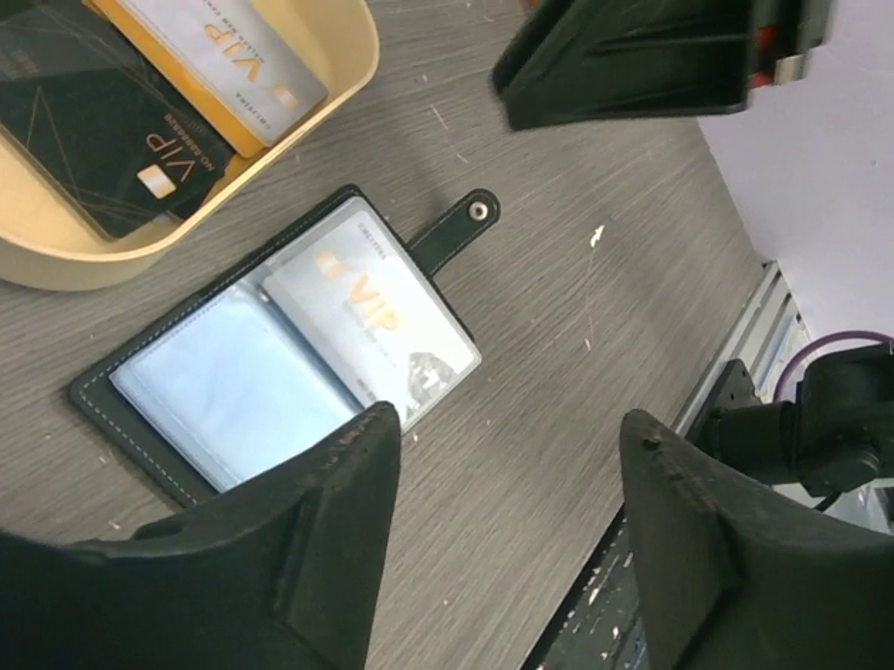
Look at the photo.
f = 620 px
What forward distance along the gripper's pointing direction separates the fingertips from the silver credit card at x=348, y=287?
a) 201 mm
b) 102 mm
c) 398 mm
b
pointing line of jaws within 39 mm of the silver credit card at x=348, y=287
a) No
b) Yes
a
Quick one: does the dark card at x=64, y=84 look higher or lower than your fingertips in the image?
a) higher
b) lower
a
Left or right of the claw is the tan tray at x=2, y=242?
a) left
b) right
a
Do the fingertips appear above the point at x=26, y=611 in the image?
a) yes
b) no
a
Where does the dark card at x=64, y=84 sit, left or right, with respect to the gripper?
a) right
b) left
b
